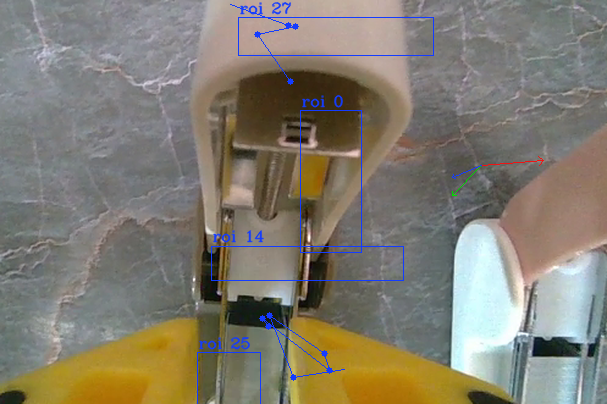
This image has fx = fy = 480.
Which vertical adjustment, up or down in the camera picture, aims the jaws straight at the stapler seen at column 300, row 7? up
